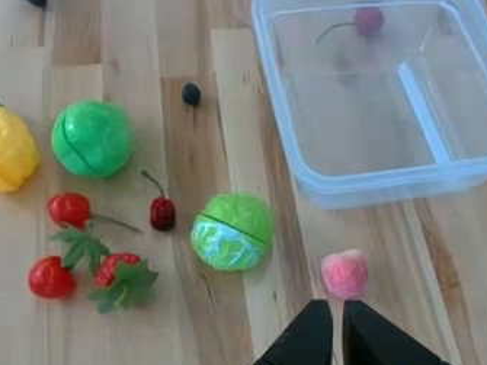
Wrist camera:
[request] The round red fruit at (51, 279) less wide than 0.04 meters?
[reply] Yes.
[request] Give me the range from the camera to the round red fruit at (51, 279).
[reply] 0.284 meters.
